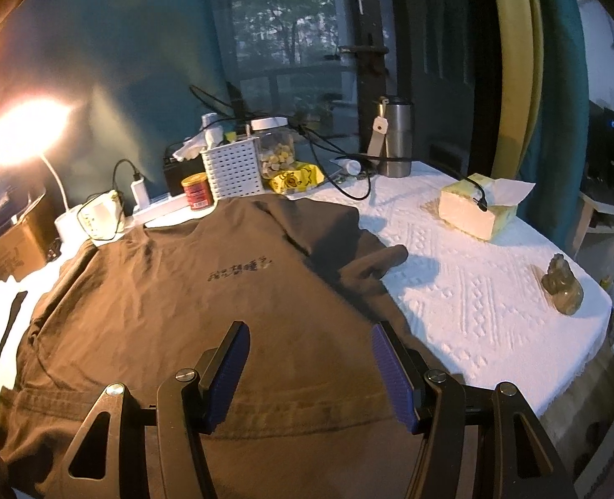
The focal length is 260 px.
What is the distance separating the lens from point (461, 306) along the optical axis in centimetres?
20.9

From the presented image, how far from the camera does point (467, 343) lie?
6.95 inches

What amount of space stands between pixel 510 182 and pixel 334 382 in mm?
371

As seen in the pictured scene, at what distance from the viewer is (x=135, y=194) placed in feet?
1.48

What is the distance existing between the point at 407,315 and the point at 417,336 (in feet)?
0.08

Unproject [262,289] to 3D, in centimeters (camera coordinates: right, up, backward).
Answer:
(-4.5, -4.0, -25.3)

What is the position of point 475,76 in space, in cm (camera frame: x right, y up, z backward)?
(59.7, 62.7, -61.0)

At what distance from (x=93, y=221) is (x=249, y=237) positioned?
15.55 inches

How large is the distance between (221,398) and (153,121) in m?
0.55

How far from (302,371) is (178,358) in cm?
11.4

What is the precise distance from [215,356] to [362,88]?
66.2 cm

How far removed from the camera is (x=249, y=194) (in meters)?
0.47

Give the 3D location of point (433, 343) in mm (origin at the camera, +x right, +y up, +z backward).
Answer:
(106, -78, -185)

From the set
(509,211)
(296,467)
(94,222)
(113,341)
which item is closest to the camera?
(296,467)

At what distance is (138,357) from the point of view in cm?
19.4

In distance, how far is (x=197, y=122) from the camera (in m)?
0.45

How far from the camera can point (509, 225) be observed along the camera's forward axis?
0.30 meters

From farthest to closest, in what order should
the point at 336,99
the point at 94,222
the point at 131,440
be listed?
the point at 336,99 > the point at 94,222 > the point at 131,440

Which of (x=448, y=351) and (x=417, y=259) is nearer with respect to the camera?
(x=448, y=351)

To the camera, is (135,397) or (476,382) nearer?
(135,397)

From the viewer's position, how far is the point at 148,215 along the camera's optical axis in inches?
18.11

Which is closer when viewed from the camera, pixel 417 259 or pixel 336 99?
pixel 417 259

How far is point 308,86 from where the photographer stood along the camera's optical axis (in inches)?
20.63
